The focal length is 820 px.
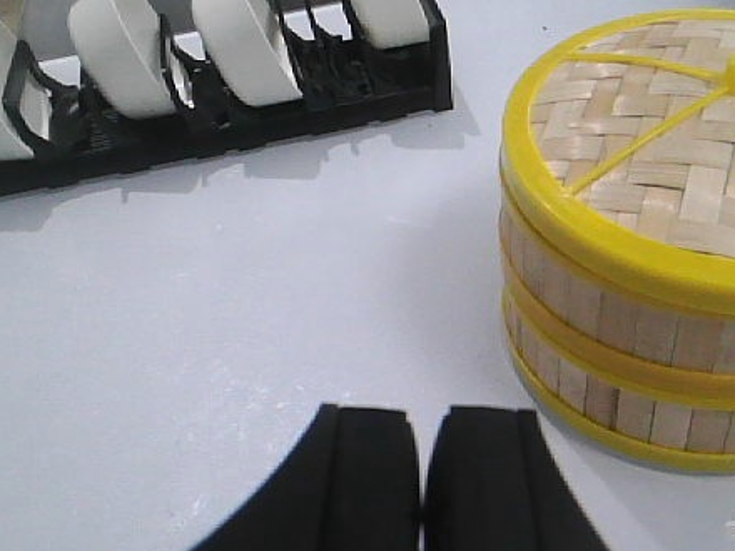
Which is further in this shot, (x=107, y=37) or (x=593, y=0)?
(x=593, y=0)

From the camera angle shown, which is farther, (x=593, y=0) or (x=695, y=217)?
(x=593, y=0)

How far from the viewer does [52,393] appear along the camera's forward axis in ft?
1.698

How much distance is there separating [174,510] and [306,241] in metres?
0.216

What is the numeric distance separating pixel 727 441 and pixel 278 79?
1.359ft

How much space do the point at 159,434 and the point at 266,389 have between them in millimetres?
65

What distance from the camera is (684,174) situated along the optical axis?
354mm

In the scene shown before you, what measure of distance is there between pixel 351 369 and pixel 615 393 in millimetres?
165

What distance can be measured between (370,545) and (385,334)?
1.405ft

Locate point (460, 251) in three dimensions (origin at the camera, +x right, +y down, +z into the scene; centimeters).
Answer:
(6.4, -1.7, 56.0)

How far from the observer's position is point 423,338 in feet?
1.667

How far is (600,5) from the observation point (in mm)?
773

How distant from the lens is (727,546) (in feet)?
1.260

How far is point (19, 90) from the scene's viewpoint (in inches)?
26.17

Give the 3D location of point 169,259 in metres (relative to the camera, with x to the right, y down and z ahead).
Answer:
(-0.140, -0.011, 0.594)

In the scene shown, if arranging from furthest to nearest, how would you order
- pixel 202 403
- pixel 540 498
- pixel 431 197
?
1. pixel 431 197
2. pixel 202 403
3. pixel 540 498

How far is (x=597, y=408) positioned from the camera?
0.416 metres

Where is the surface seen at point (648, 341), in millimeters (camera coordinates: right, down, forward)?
(128, 30, 366)

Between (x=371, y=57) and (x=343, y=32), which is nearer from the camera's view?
(x=371, y=57)

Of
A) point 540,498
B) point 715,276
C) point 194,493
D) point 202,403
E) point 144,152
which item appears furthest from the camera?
point 144,152

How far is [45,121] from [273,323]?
0.294 m

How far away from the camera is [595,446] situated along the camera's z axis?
435 millimetres

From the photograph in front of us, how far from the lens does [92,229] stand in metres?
0.631
